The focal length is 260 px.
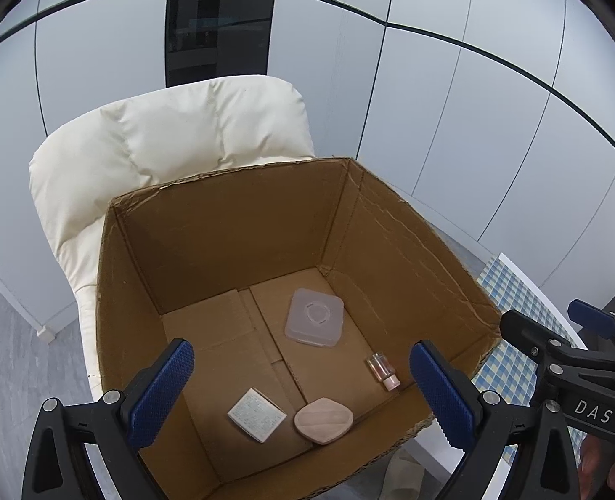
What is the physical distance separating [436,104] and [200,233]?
128.1cm

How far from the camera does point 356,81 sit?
1096 millimetres

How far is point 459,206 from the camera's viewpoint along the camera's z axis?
1193 millimetres

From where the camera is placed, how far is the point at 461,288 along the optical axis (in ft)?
0.71

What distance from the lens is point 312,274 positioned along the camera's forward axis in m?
0.44

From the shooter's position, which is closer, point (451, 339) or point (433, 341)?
point (451, 339)

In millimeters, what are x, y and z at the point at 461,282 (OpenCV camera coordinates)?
(149, 29, 216)

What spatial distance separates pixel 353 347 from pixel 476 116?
1.20m

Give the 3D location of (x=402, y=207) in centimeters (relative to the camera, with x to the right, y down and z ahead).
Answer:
(10.3, -4.7, 26.5)

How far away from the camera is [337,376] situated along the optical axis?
12.75 inches

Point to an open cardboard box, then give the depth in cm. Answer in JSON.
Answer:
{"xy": [408, 253], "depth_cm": 27.9}

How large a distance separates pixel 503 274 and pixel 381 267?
15.54 inches

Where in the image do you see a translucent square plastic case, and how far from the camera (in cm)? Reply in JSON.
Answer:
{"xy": [314, 318], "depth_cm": 35.2}

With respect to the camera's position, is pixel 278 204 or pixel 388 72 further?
pixel 388 72

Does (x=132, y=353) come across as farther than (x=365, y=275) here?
No

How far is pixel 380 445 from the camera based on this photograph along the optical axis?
113 millimetres

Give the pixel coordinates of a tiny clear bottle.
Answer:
[383,371]

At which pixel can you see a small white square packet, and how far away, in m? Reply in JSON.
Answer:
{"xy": [257, 414], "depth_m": 0.226}

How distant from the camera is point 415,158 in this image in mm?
1263

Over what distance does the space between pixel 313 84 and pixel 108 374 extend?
3.783 ft

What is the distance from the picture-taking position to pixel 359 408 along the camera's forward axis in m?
0.29
